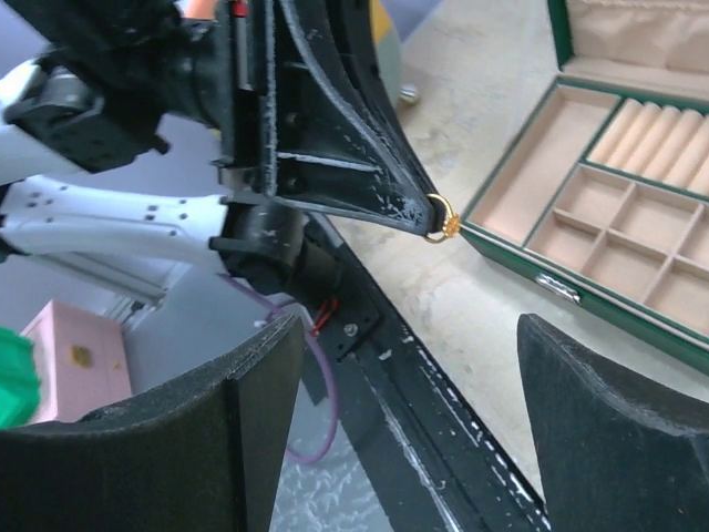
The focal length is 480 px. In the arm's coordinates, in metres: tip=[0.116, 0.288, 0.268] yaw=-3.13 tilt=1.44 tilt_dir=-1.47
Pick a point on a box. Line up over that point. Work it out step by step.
Box: pixel (665, 191)
Spot straight below the gripper: (609, 445)
Gap right in the image ≈ 0.081 m
Gap up in the image ≈ 0.153 m
Image right, in the arm's axes = (cos(yaw), sin(yaw)) = (cos(-3.13), sin(-3.13)) = (-1.000, -0.012)
Image up, in the arm's axes = (-sin(yaw), cos(yaw)) = (0.012, -1.000)
Move = gap right × image right + gap up × image up = 0.081 × (-1.000, -0.012) + 0.153 × (0.012, -1.000) = (-0.079, -0.154) m
Goal = tip + move = (0.116, 0.288) + (-0.079, -0.154) = (0.037, 0.134) m
Distance to move = √((-0.079)² + (-0.154)²) = 0.173 m
Lined up already (within 0.02 m)? 0.173 ≥ 0.02, so no
